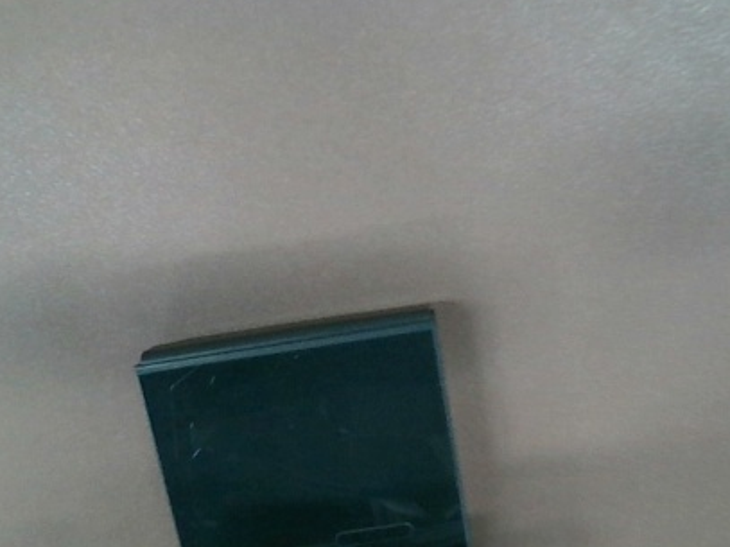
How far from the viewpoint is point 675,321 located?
0.16 metres

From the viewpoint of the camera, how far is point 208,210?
6.70 inches

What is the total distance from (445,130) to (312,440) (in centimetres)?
7.8

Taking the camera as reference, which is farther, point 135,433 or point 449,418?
point 135,433

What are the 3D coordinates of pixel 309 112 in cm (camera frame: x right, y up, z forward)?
(-1.3, 3.7, 16.4)

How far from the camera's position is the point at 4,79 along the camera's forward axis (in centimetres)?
17.0

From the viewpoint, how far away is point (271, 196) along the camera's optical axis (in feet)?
0.55

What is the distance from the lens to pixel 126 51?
167 millimetres

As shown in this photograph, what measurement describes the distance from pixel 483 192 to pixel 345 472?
0.07m

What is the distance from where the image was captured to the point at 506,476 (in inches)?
6.80

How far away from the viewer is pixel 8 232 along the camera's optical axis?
17.6 centimetres

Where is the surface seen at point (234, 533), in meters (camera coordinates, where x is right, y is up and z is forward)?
(-0.031, -0.062, 0.163)

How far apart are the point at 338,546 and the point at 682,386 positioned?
0.09m

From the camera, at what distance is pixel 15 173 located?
0.568 ft

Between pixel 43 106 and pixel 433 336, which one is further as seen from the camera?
pixel 43 106

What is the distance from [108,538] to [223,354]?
0.07 meters

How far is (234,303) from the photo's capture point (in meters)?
0.17

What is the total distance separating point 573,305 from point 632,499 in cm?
5.3

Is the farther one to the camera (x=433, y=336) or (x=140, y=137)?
(x=140, y=137)

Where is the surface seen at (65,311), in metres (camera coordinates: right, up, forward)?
(-0.075, -0.010, 0.177)
